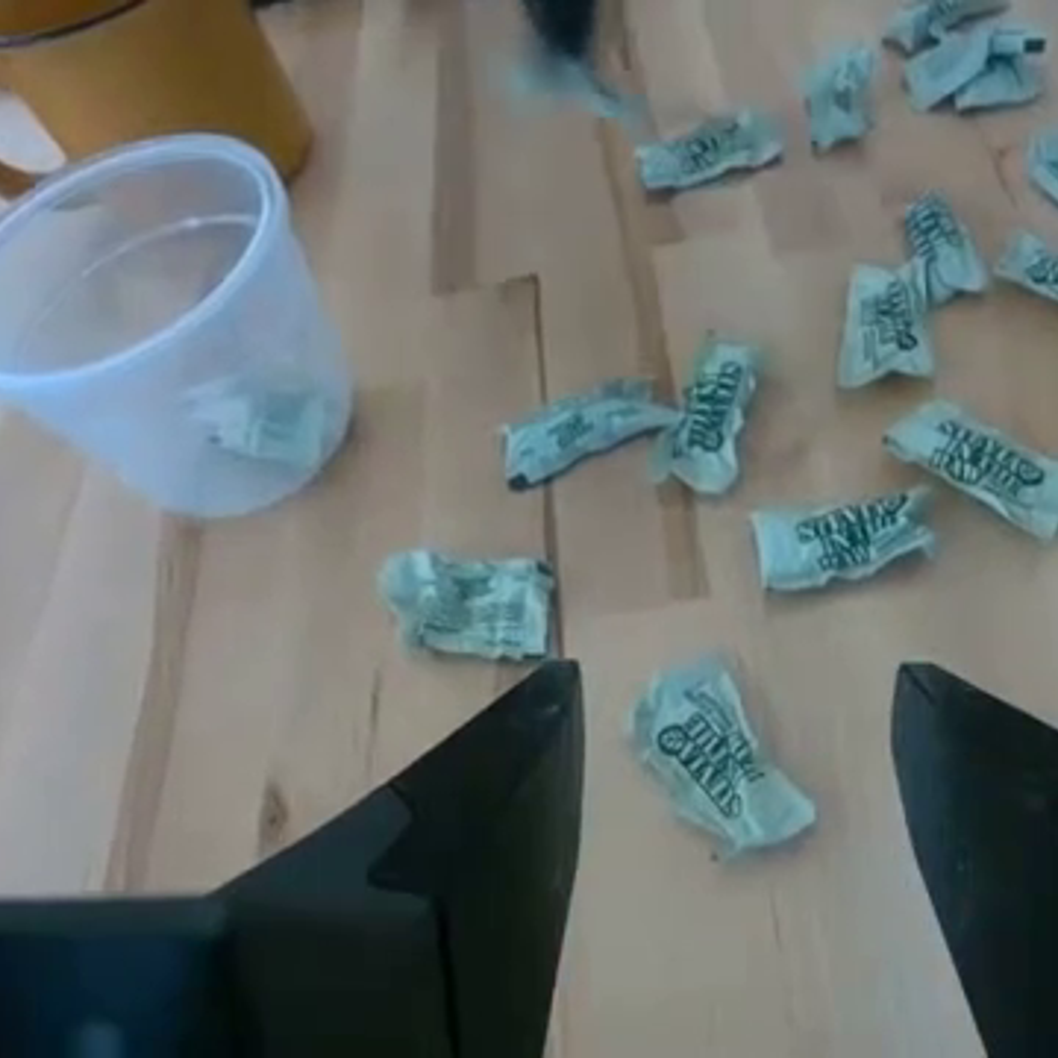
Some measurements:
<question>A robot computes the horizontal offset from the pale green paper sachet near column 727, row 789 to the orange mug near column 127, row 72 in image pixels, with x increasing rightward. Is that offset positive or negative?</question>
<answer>negative</answer>
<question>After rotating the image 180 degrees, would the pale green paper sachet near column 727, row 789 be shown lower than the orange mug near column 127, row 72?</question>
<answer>no</answer>
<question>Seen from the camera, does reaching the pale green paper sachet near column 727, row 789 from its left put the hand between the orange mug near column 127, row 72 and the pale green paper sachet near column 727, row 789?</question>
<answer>yes</answer>
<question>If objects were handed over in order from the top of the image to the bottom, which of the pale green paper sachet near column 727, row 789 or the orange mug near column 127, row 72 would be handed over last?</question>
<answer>the pale green paper sachet</answer>
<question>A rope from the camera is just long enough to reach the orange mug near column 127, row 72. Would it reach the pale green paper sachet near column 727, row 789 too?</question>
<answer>yes</answer>
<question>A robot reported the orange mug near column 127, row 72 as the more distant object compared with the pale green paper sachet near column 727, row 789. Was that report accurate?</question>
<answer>yes</answer>
